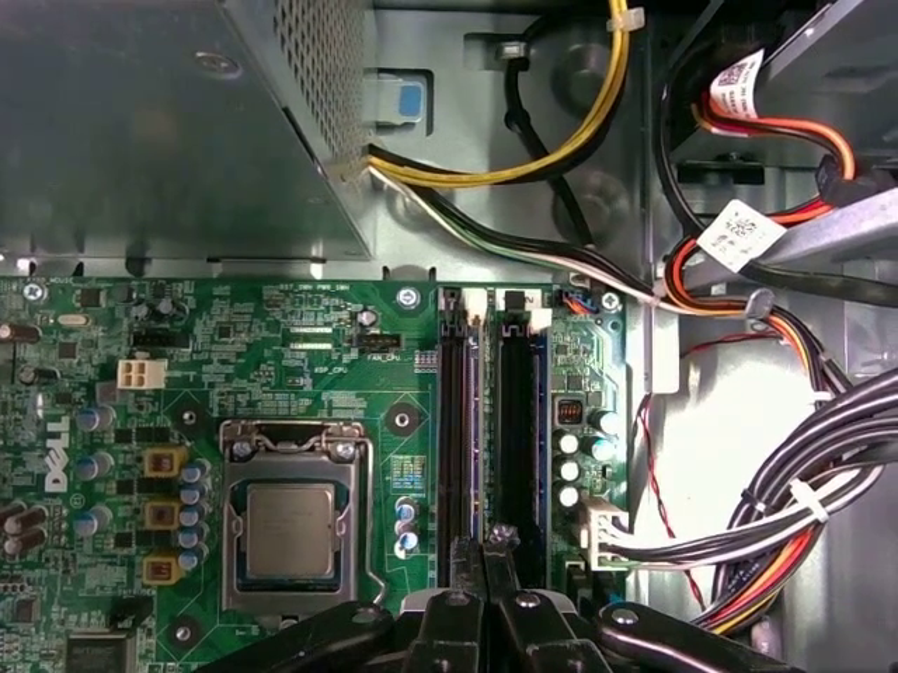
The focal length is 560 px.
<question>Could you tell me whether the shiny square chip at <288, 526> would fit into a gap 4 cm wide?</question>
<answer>yes</answer>
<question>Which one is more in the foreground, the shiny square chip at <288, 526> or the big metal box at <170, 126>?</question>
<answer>The big metal box is nearer the lens.</answer>
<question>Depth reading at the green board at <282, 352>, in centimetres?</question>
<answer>Maybe 19.7 cm.</answer>
